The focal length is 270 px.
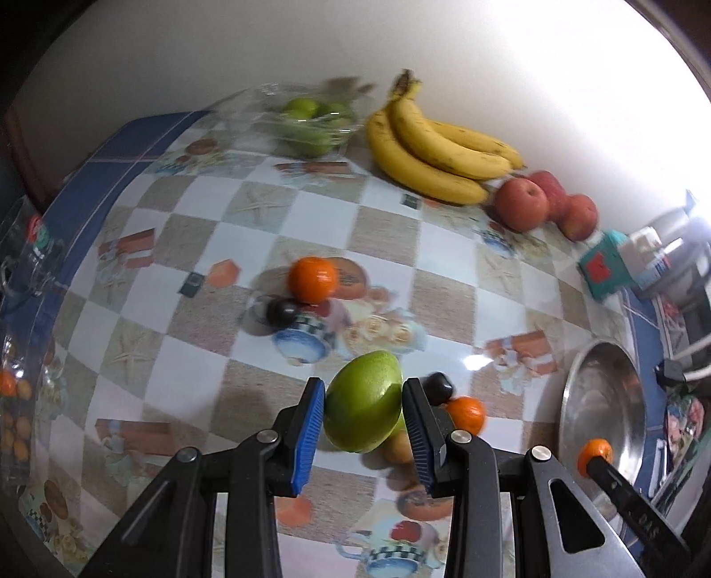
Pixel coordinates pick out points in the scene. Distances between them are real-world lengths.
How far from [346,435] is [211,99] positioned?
552 millimetres

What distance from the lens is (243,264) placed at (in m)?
0.23

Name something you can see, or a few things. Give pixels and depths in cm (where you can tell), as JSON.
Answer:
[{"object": "clear plastic tub", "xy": [311, 123]}, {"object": "green mango", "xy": [362, 407], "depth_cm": 10.9}, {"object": "checked tablecloth", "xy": [387, 230], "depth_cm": 26.5}]

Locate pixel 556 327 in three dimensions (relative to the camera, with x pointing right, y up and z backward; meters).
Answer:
(0.231, -0.017, -0.260)

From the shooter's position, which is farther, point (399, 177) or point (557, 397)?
point (399, 177)

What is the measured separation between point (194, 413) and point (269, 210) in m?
0.20

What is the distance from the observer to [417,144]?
26.2cm

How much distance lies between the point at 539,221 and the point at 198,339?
1.293 ft

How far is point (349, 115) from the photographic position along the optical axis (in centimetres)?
29.4

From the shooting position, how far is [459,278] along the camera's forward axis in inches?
10.12

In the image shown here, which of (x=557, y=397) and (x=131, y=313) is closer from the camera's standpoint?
(x=131, y=313)

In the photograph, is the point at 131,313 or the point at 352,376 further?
the point at 131,313

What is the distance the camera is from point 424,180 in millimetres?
280

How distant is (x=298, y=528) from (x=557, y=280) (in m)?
0.39

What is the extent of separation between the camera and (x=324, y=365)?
0.681ft

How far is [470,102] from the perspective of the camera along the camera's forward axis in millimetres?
283

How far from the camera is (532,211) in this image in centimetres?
26.8

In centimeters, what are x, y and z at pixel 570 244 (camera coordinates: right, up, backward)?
(34.1, 11.1, -33.6)
